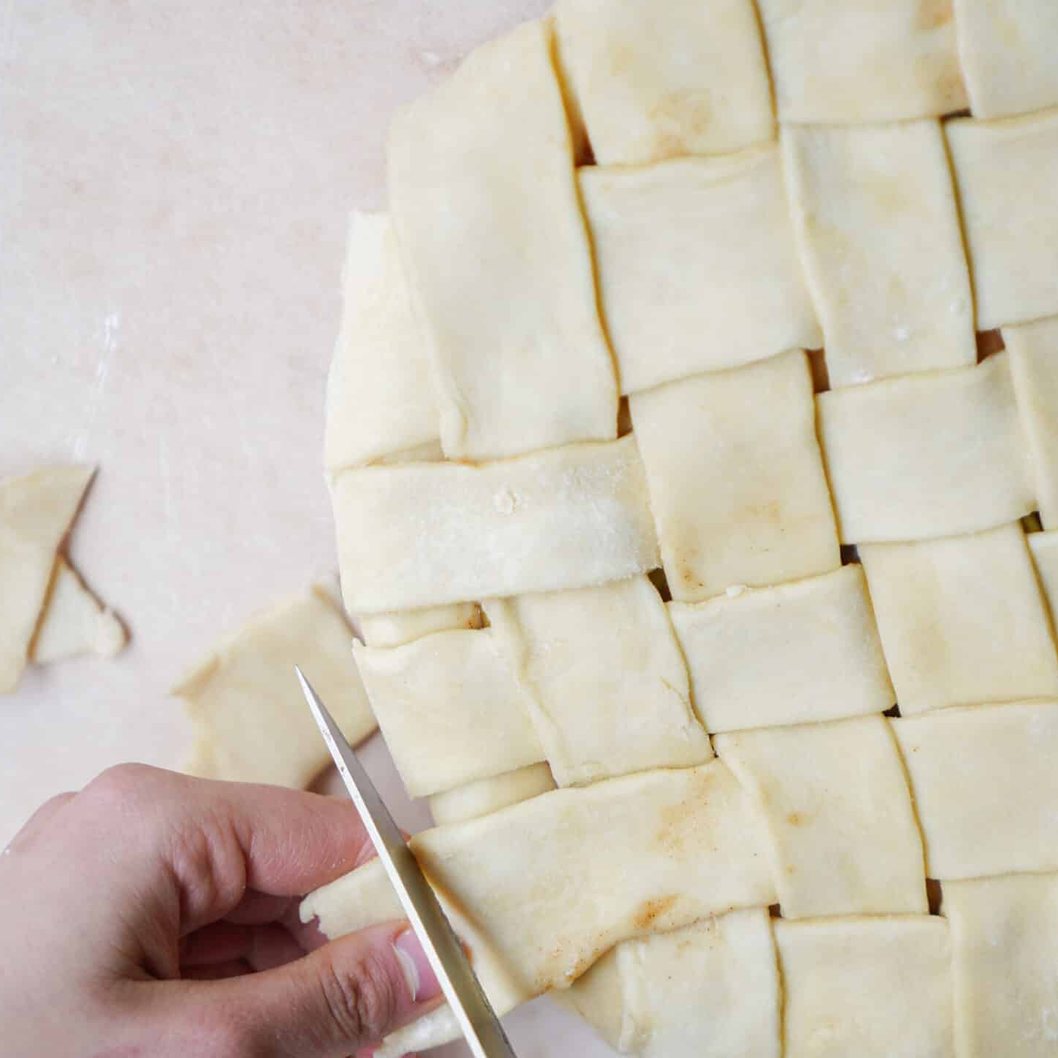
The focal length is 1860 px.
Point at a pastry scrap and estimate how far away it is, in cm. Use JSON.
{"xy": [271, 695], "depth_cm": 40.4}
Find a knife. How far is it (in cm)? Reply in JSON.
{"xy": [453, 967], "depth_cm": 33.3}
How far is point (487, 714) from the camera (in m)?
0.344
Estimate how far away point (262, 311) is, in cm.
40.1
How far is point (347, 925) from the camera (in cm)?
35.3
